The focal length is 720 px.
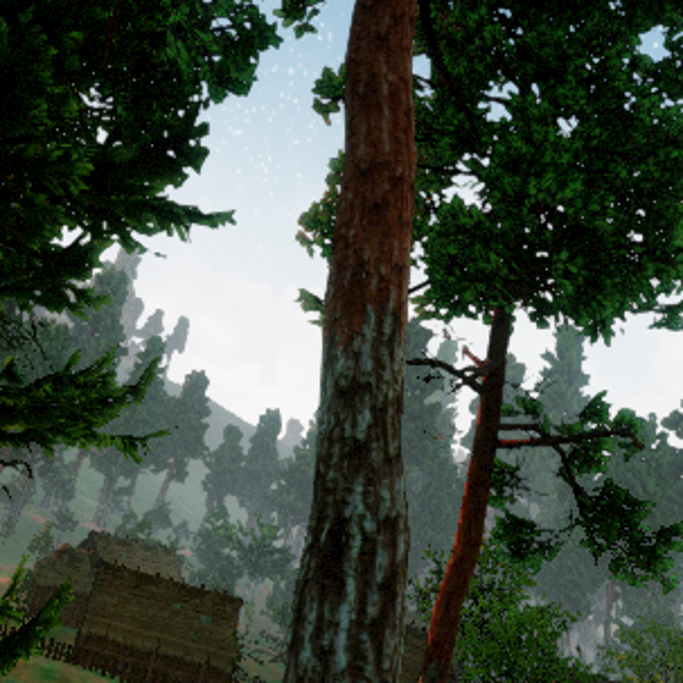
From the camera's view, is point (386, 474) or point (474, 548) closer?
point (386, 474)

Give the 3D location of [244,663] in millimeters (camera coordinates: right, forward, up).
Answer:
(-10468, 75251, -32306)

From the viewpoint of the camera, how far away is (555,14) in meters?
17.6

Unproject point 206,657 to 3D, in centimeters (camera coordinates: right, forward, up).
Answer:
(-1104, 5762, -2449)

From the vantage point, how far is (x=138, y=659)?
56.3 metres

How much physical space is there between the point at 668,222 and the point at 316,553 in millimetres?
10984

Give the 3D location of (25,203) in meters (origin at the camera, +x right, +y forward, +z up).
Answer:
(-5.91, 12.51, 2.58)

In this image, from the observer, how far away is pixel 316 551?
637cm

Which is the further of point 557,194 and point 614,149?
point 614,149

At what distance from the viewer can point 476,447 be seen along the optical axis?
18463 mm

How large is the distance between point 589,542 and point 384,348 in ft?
44.2

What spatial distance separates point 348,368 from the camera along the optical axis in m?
6.97

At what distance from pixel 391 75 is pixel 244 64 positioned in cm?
519

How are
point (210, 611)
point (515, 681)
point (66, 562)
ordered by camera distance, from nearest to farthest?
point (515, 681), point (210, 611), point (66, 562)

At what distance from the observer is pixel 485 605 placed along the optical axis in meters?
44.5

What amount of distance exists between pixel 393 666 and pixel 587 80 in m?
14.8

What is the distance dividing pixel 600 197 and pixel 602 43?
583 cm

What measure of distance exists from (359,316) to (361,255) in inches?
26.3

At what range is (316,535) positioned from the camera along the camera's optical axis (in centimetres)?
644

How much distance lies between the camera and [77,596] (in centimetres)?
6587

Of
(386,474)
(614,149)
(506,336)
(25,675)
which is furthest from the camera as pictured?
(25,675)

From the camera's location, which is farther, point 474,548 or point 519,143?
point 474,548

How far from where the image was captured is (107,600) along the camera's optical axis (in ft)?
189
